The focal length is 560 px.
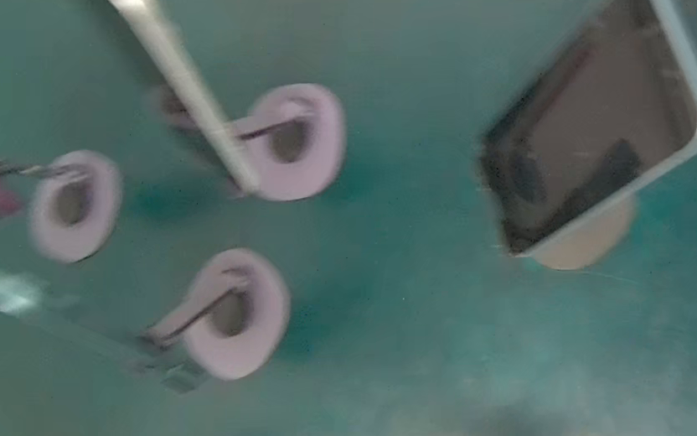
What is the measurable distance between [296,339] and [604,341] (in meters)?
0.222

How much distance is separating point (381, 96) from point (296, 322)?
165 millimetres

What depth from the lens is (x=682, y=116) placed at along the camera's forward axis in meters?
0.190

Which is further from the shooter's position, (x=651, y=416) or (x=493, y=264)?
(x=493, y=264)

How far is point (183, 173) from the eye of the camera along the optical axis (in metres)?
0.515

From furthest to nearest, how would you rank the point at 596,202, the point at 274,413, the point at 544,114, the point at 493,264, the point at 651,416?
the point at 274,413
the point at 493,264
the point at 651,416
the point at 544,114
the point at 596,202

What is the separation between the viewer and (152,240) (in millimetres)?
523

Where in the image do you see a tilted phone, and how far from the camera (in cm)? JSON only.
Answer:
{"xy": [601, 116], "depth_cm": 23.3}

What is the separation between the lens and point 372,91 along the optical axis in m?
0.432

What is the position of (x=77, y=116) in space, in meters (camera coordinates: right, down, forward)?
(-0.219, -0.084, 0.583)

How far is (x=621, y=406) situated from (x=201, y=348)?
31.2cm

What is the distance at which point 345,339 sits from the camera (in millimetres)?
421

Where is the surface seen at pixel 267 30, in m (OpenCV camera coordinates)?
(-0.058, -0.141, 0.489)

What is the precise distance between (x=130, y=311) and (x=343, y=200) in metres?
0.200

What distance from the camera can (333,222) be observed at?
437mm

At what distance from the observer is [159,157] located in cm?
53.0

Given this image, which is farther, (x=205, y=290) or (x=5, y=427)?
(x=5, y=427)

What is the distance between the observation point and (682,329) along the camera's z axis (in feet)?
0.983
